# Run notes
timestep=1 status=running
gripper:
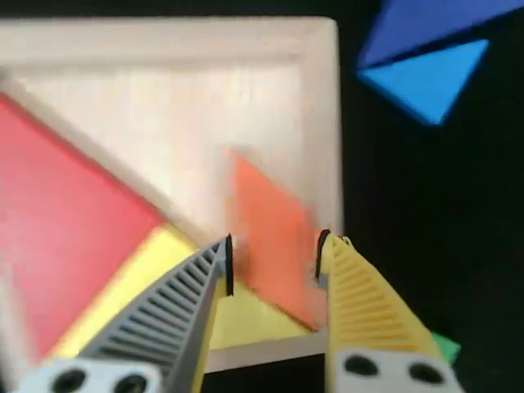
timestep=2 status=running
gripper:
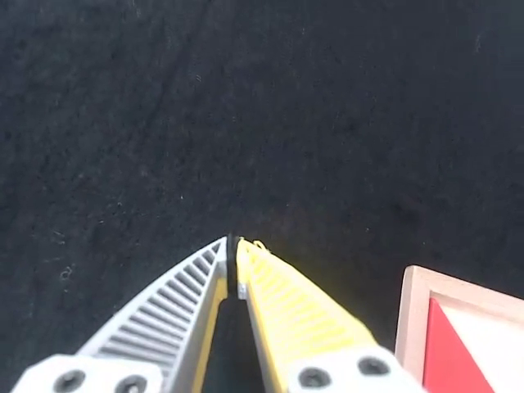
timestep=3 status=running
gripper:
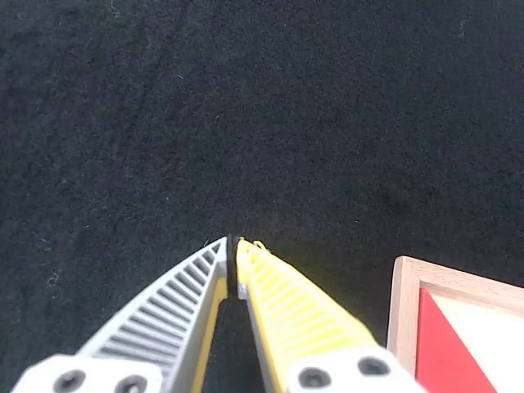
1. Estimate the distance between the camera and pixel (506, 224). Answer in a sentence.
I'd estimate 20.9 cm.
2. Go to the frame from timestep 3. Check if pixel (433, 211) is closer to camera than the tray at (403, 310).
no
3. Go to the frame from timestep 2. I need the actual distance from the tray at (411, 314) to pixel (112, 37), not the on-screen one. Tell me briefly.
About 21.4 cm.
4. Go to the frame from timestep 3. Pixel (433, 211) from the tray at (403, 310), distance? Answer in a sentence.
I get 6.2 cm.
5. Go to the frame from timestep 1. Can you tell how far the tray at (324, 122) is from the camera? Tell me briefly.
Roughly 13.6 cm from the viewpoint.
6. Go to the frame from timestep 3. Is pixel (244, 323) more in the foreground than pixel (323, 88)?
yes
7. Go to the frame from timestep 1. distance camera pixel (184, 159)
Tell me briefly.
Estimated at 13.1 cm.
